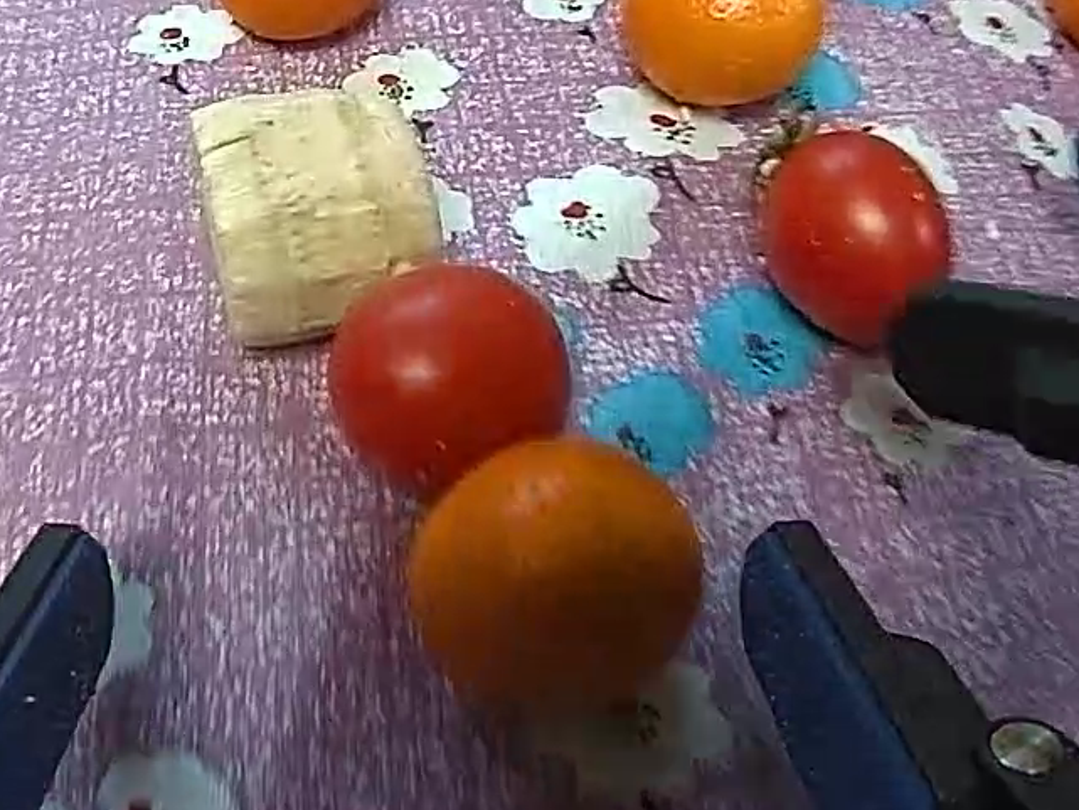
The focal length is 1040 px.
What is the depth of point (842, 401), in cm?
15.0
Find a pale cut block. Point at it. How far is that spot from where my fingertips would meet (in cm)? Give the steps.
Where the fingertips would meet: pixel (421, 533), depth ≈ 13.1 cm
Pale cut block: pixel (320, 202), depth ≈ 13.6 cm
Forward = object depth − fingertip depth = 13.6 − 13.1 = 0.5 cm
Right of the fingertips ≈ -1.3 cm
Down from the fingertips ≈ -4.3 cm
Distance = √(forward² + right² + down²) = √(0.5² + (-1.3)² + (-4.3)²) = 4.5 cm
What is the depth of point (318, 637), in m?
0.127
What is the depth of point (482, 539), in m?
0.108
